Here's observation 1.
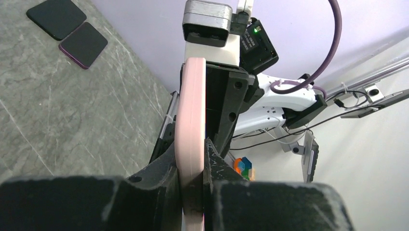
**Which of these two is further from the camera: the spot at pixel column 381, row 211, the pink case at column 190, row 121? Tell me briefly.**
Probably the spot at pixel column 381, row 211.

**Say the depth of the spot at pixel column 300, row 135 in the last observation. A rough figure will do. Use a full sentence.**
The camera is 0.91 m from the spot at pixel column 300, row 135 in the last observation.

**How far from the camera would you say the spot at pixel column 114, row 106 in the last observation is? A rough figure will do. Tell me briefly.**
About 0.50 m from the camera.

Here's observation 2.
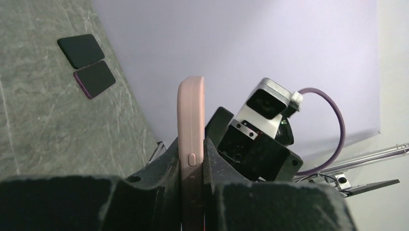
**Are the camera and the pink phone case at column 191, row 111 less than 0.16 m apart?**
yes

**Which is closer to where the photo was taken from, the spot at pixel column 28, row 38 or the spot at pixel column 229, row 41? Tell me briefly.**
Looks like the spot at pixel column 28, row 38.

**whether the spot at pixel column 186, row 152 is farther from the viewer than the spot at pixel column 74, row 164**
no

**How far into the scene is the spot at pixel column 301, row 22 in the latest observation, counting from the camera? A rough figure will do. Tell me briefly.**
It's 0.68 m away.

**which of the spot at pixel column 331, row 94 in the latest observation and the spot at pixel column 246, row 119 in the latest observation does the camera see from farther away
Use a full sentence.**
The spot at pixel column 331, row 94 in the latest observation is more distant.

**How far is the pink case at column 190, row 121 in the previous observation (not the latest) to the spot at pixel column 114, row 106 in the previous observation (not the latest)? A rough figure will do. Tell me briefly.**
Estimated: 0.46 m.

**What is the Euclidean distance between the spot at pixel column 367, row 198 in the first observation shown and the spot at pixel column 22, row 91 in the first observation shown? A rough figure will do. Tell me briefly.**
That's roughly 1.88 m.

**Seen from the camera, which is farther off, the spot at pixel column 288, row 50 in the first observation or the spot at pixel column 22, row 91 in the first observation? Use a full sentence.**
My answer is the spot at pixel column 288, row 50 in the first observation.

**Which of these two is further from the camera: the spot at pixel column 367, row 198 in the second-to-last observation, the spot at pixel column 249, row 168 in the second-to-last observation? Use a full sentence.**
The spot at pixel column 367, row 198 in the second-to-last observation lies farther out.

